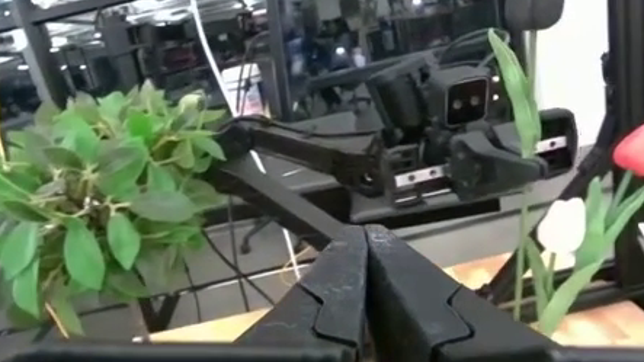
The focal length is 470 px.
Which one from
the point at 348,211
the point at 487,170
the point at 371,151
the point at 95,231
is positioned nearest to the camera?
the point at 95,231

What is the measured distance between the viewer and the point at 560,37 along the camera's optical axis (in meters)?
3.384

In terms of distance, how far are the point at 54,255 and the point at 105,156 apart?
7.8cm

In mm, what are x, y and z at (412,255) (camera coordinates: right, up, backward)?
(17, -14, -89)

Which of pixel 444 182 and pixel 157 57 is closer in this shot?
pixel 444 182

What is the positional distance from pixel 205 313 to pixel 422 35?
246.7 cm

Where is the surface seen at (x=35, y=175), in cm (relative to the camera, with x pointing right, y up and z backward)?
(-20.6, 0.4, -32.8)

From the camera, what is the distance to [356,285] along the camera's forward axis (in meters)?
0.077

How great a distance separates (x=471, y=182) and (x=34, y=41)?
370.2 centimetres

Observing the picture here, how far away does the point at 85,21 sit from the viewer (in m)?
3.240

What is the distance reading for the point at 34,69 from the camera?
3273 millimetres

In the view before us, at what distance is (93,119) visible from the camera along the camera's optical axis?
1.188 ft

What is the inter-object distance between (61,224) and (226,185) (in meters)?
0.322

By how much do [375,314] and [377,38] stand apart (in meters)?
3.582

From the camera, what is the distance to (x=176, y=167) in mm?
404

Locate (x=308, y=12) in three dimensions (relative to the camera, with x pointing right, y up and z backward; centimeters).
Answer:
(-9.7, 123.8, -341.8)

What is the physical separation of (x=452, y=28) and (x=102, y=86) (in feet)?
8.586

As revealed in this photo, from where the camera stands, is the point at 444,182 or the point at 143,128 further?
the point at 444,182

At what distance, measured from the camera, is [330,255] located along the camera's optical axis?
9.0cm

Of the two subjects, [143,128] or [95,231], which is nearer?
[95,231]

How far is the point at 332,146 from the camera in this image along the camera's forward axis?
565 mm

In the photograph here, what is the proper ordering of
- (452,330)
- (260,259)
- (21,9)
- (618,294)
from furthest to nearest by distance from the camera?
(21,9) → (260,259) → (618,294) → (452,330)

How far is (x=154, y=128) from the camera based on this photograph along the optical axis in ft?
1.223
